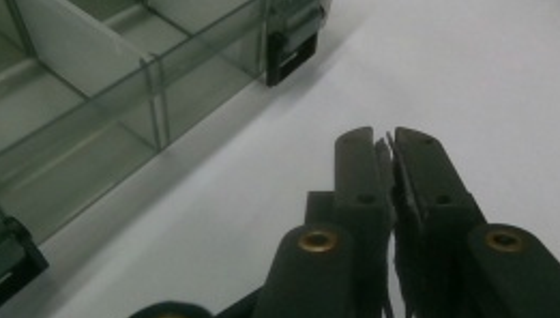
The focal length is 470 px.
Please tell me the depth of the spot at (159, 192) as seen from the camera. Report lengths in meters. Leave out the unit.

0.151

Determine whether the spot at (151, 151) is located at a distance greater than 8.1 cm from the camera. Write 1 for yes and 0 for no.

1

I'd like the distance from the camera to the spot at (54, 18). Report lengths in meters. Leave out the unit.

0.145

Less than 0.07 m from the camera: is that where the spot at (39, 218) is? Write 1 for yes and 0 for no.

0

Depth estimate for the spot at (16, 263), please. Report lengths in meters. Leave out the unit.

0.117

